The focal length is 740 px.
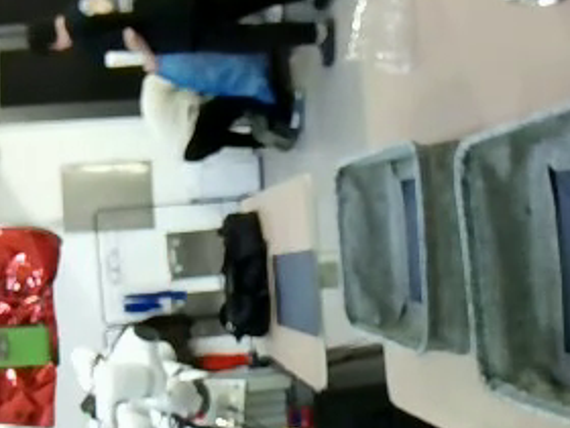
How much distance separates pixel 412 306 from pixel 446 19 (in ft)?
1.22

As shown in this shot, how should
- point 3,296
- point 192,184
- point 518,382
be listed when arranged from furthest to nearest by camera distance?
point 192,184
point 518,382
point 3,296

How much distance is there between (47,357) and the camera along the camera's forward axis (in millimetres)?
417

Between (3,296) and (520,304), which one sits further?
(520,304)

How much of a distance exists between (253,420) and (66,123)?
4212mm

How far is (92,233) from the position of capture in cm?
585.2

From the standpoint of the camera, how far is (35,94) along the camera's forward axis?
582.7cm

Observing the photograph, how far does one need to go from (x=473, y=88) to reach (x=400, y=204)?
0.25 metres

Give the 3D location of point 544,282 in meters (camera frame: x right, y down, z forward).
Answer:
(0.228, 0.059, 0.627)

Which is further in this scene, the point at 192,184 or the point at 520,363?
the point at 192,184

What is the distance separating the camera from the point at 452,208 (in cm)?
72.2

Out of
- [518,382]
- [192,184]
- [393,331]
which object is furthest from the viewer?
[192,184]

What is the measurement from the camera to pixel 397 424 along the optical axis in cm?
201.8

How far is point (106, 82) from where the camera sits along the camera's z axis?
590.7cm

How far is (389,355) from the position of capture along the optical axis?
3.547 ft

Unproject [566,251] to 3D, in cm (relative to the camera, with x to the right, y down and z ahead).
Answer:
(23.9, 3.0, 60.2)

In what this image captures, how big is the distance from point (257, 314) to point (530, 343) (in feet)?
6.40

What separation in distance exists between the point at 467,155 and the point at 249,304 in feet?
6.52

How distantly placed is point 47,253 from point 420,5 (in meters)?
0.62

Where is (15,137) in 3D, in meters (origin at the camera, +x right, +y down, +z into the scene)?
(-2.184, -0.633, 5.779)

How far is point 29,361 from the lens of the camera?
0.41 m

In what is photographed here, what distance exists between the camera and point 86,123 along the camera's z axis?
586.8 centimetres

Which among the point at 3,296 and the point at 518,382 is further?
the point at 518,382
